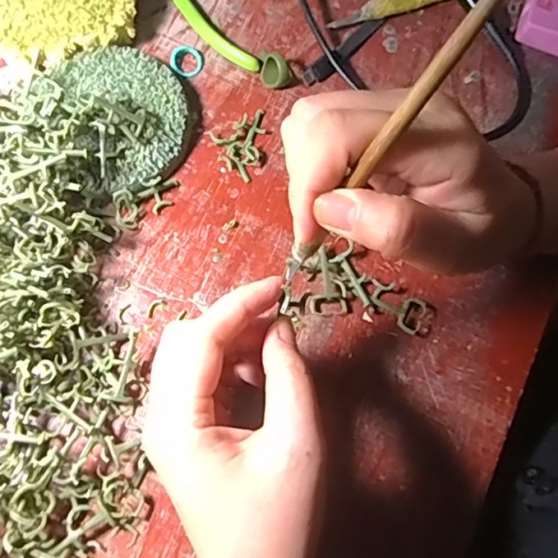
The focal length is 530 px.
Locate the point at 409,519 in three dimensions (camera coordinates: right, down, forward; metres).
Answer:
(0.066, 0.125, 0.297)

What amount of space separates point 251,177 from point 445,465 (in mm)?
201

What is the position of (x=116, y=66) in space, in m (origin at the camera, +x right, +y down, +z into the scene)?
(-0.107, -0.139, 0.325)

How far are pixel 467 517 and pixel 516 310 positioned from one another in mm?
121

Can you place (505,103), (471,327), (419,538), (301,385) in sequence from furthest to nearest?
(505,103) → (471,327) → (419,538) → (301,385)

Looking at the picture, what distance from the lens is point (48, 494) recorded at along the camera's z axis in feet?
0.856

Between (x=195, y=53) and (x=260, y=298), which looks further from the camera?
(x=195, y=53)

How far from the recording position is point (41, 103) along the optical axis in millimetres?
294

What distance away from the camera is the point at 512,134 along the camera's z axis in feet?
1.218

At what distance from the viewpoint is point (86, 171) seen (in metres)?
0.305

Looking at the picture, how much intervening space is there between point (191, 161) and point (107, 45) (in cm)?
9.6

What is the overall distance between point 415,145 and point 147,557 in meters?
0.240

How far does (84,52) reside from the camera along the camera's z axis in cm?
32.6

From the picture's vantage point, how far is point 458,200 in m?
0.202

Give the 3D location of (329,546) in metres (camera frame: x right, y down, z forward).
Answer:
(0.024, 0.138, 0.290)

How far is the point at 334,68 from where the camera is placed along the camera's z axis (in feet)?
1.176

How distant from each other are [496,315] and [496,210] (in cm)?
14.1

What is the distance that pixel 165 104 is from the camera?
32.3 centimetres

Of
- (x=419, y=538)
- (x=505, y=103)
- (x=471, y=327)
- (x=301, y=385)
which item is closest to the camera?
(x=301, y=385)

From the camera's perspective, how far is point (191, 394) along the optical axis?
213mm

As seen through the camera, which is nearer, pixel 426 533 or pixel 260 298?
pixel 260 298

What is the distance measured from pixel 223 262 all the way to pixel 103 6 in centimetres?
18.6

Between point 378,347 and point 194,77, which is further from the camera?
point 194,77
